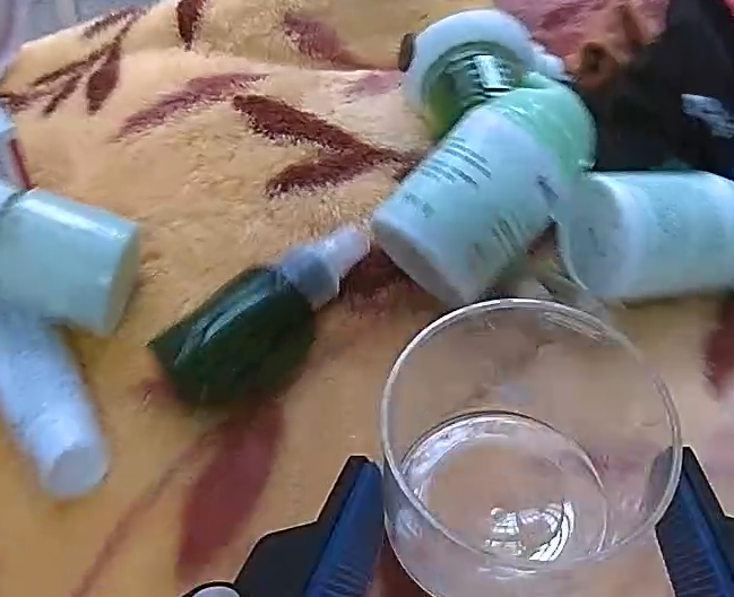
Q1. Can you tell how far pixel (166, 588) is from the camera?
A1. 0.176 m

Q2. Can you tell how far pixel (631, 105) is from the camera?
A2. 0.256 m

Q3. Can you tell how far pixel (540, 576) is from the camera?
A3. 0.114 m

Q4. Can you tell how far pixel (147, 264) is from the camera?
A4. 0.260 m

